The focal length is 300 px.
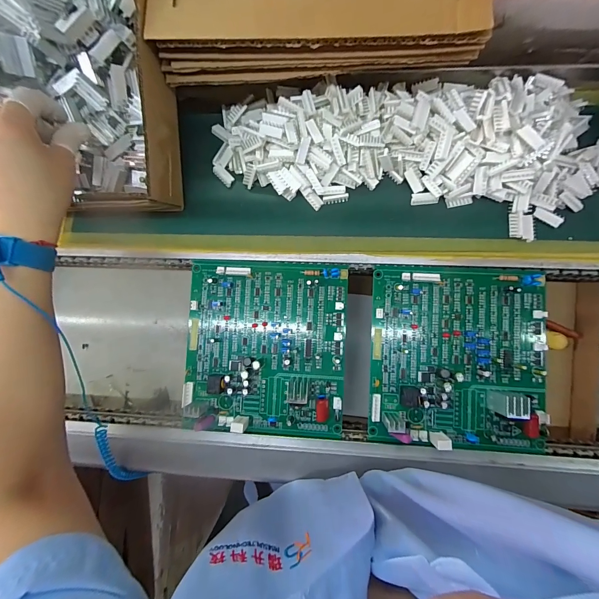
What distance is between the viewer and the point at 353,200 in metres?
0.338

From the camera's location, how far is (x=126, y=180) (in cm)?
31.9

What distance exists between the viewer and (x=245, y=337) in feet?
1.129

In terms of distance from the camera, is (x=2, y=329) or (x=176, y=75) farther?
(x=176, y=75)

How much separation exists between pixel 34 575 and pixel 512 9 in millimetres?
595

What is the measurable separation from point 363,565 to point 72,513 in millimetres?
232

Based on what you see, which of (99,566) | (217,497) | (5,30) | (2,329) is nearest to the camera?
(99,566)

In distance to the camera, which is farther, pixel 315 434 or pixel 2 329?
pixel 315 434

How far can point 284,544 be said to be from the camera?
0.247m

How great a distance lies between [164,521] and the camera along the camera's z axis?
60.6 cm

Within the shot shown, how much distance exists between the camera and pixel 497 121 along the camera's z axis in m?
0.286

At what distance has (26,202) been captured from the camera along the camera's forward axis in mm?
249

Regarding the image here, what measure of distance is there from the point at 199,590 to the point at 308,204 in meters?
0.335

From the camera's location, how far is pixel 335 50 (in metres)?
0.257

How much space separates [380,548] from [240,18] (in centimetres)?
41.4

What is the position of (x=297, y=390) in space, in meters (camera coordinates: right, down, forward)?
(-0.002, 0.100, 0.336)

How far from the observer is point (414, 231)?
0.339 metres

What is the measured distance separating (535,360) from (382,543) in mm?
246

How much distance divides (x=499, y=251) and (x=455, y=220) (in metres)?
0.056

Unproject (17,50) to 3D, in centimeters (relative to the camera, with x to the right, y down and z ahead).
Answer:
(-26.6, -23.5, 28.7)

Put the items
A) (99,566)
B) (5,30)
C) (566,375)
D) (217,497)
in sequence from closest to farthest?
1. (99,566)
2. (5,30)
3. (566,375)
4. (217,497)

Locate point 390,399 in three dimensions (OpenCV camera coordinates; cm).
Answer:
(9.8, 10.7, 32.7)

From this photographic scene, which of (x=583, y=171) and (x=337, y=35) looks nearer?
(x=337, y=35)
